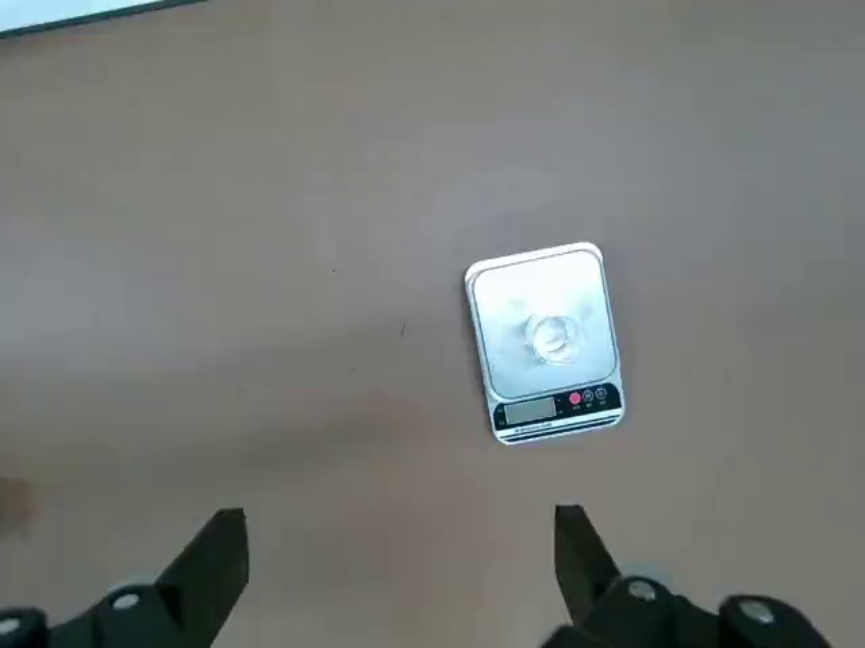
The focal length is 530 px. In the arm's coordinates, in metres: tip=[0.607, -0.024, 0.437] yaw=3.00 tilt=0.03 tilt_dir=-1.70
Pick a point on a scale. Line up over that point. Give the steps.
Scale: pixel (544, 338)
Going straight down, the gripper lands at: (428, 342)
Gap right in the image ≈ 0.122 m
Gap up in the image ≈ 0.006 m
Image right, in the arm's axes = (cos(yaw), sin(yaw)) = (cos(3.00), sin(3.00)) = (-0.990, 0.141)
Image up, in the arm's axes = (-sin(yaw), cos(yaw)) = (-0.141, -0.990)
Move = gap right · image right + gap up · image up = 0.122 · (-0.990, 0.141) + 0.006 · (-0.141, -0.990) = (-0.122, 0.011) m
Target = tip + move = (0.607, -0.024) + (-0.122, 0.011) = (0.485, -0.013) m
Length of the move = √((-0.122)² + 0.011²) = 0.122 m
Lined up to begin with (within 0.02 m)? 0.122 ≥ 0.02, so no
